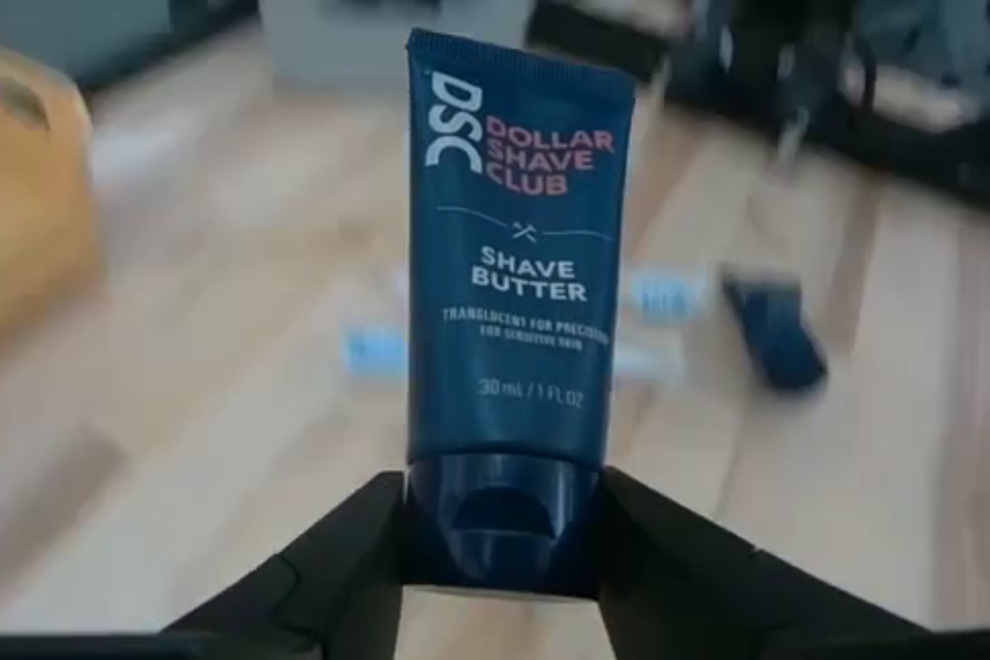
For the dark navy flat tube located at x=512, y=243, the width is 3.1 centimeters.
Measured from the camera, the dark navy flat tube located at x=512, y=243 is 9.6 centimeters away.
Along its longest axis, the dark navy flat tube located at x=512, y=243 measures 7.7 centimeters.
